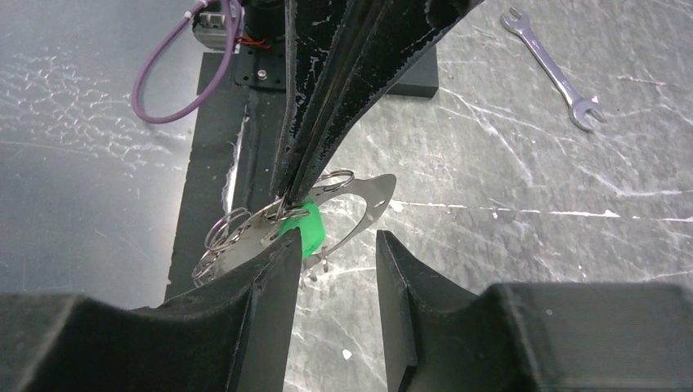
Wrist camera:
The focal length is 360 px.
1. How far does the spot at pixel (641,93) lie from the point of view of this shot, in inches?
21.1 inches
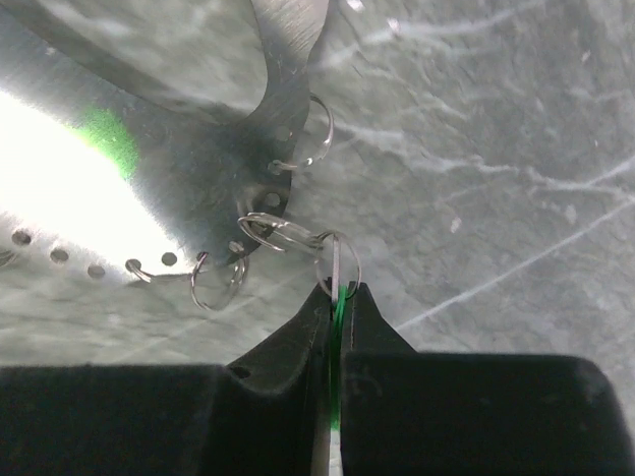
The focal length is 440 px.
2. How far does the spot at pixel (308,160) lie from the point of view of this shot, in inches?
5.6 inches
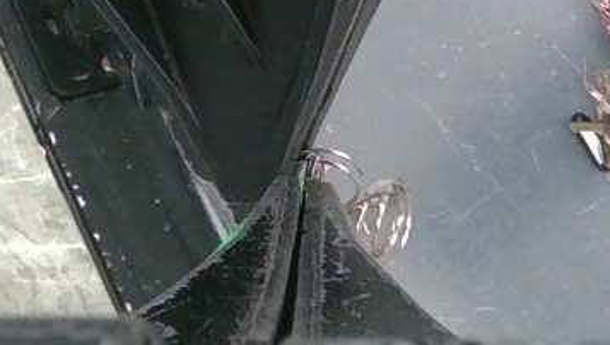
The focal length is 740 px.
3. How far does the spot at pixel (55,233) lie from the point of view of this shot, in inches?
15.3 inches
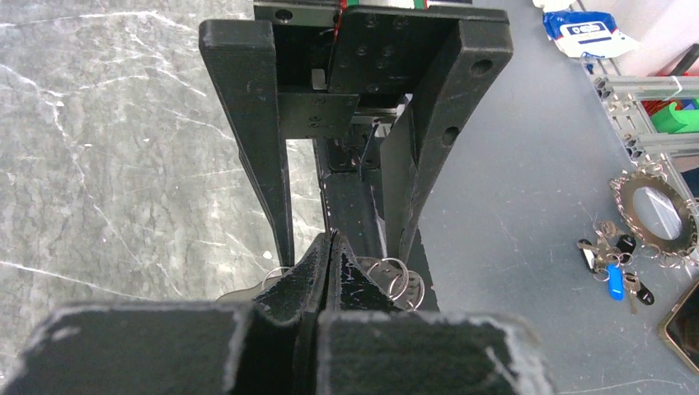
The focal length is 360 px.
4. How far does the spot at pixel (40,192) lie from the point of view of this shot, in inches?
16.0 inches
